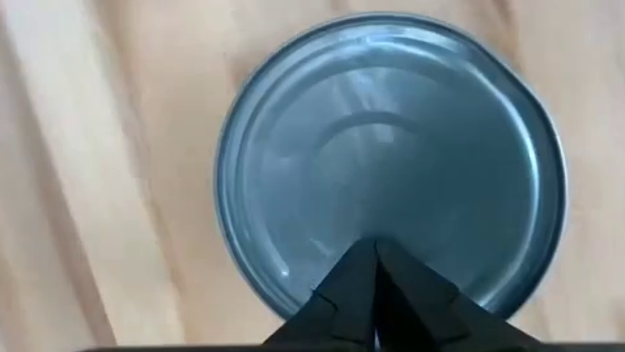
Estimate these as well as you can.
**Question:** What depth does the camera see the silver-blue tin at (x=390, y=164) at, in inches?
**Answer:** 4.2in or so.

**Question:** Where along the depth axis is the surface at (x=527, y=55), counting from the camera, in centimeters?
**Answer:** Roughly 9.9cm.

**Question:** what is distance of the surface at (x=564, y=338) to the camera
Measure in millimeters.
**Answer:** About 110mm.

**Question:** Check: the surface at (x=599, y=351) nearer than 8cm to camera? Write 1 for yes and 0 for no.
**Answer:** 1

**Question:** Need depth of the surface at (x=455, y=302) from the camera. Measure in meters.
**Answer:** It's about 0.069m away.

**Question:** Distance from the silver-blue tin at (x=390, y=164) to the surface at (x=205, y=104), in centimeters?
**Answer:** Roughly 5.7cm in a straight line.

